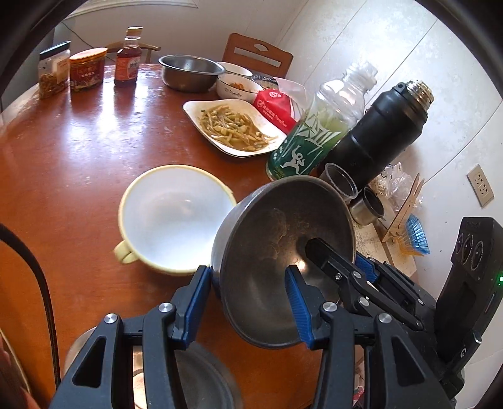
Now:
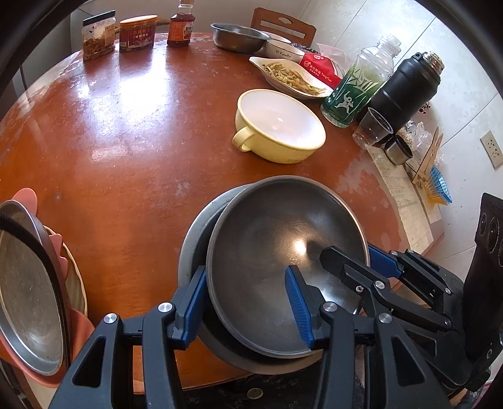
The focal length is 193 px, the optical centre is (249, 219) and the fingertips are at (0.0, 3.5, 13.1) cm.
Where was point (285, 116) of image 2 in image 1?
[194, 197]
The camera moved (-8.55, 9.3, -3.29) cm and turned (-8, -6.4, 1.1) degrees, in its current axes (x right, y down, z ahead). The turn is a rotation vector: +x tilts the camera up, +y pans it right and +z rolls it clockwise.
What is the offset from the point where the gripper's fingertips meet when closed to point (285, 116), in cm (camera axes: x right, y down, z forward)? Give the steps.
Match in image 1: (194, 197)
Lens distortion: too large to triangulate
Depth ≈ 24.0 cm
Right of the camera ≈ 5.0 cm
Down from the camera ≈ -14.4 cm
Offset = (right, down, depth) - fingertips = (5.0, -14.4, 24.0) - (0.0, 3.5, 13.1) = (5.0, -17.9, 10.9) cm
Between the fingers? no
